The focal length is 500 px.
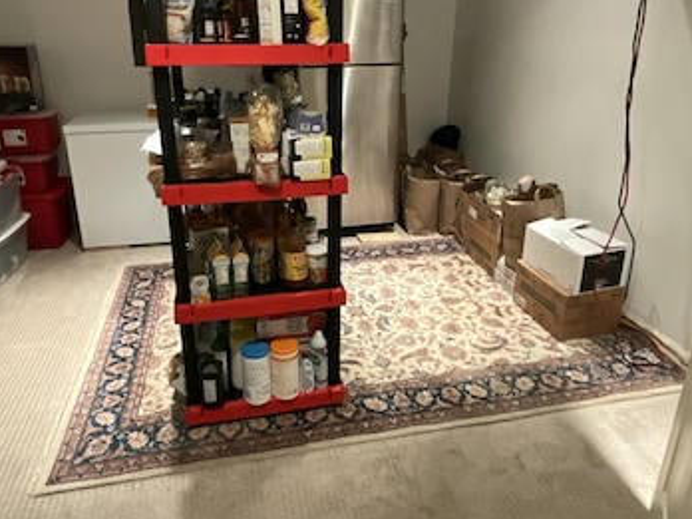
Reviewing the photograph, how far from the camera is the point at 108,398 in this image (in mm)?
2053

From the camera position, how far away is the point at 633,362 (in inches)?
92.7

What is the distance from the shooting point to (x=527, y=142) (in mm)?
3250

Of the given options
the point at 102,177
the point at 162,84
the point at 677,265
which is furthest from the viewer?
the point at 102,177

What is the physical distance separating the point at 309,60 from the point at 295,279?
753mm

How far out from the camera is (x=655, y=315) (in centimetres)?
247

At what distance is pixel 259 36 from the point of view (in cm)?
146

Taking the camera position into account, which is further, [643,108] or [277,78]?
[643,108]

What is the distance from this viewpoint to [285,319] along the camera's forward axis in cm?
194

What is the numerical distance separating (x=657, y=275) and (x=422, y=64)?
244cm

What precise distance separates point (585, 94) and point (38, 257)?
3.40m

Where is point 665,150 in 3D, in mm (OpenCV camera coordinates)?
(1424, -507, 2274)

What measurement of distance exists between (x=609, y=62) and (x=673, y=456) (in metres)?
1.92

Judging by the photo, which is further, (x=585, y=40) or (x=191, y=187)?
(x=585, y=40)

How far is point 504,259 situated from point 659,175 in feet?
2.96

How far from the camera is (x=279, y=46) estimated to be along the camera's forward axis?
142 centimetres

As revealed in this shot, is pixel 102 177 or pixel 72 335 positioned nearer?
pixel 72 335

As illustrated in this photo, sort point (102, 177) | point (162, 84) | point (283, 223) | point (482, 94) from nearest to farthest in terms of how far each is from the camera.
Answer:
point (162, 84) < point (283, 223) < point (102, 177) < point (482, 94)

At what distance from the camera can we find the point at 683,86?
2.14 metres

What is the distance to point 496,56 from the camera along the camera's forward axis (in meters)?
3.45

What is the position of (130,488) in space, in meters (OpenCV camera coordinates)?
(-0.70, 0.72, 1.70)

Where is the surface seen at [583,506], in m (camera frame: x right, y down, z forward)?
(0.74, 0.75, 1.70)

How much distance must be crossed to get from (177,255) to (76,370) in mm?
959
